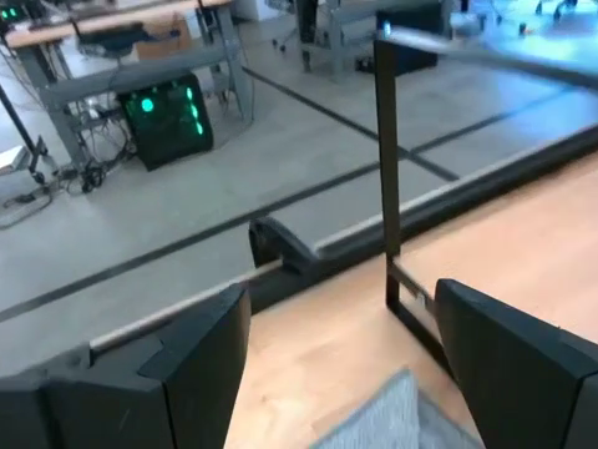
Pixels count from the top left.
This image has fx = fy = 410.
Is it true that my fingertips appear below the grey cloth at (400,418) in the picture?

No.

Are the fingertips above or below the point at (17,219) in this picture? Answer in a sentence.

In the picture, the fingertips are below the point at (17,219).

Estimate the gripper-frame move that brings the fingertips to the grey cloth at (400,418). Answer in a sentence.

The gripper should go 3.6 cm right, 9.4 cm down and 5.2 cm forward.

